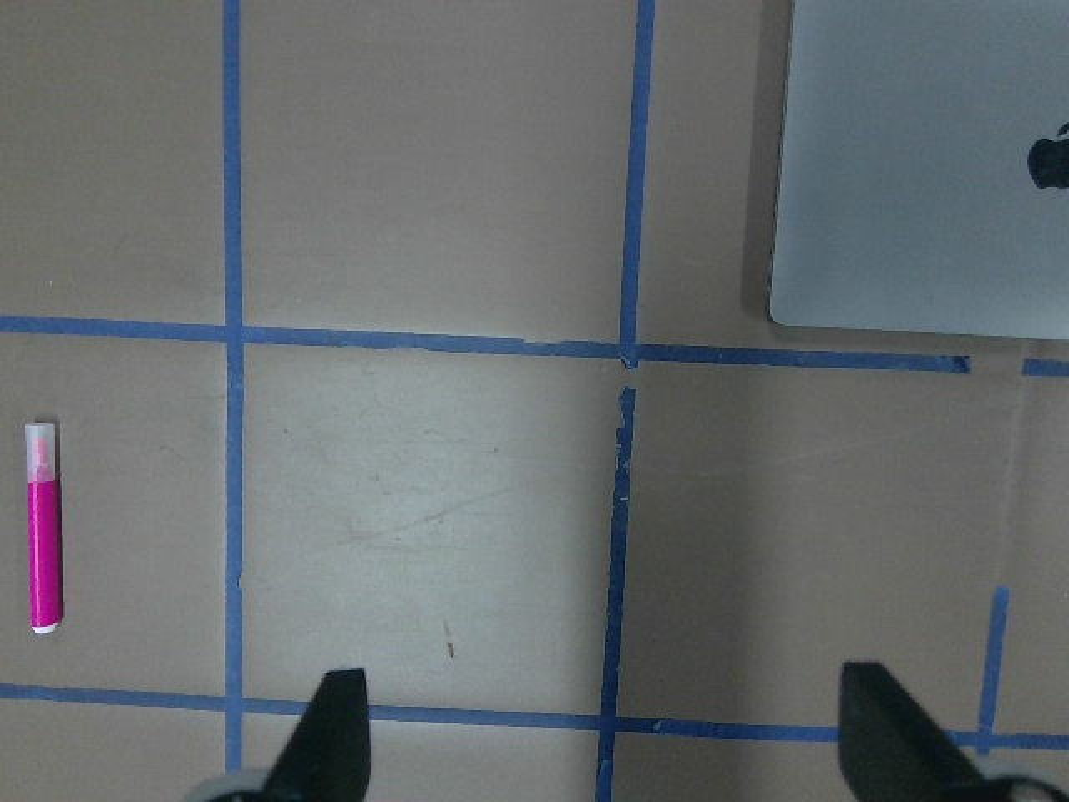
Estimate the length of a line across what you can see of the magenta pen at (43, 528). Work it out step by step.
Real size ≈ 13.2 cm
Edges: (41, 423), (46, 632)
Size in pixels = sqrt((46 - 41)^2 + (632 - 423)^2) = 209 px
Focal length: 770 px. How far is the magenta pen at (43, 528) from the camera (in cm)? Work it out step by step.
Distance = focal length * real size / size in pixels = 770 * 13.2 / 209 = 48.6 cm
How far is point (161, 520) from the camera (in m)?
0.488
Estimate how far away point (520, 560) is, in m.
0.487
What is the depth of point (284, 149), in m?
0.459
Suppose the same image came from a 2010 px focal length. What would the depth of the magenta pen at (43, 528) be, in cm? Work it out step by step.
Distance = focal length * real size / size in pixels = 2010 * 13.2 / 209 = 126.9 cm
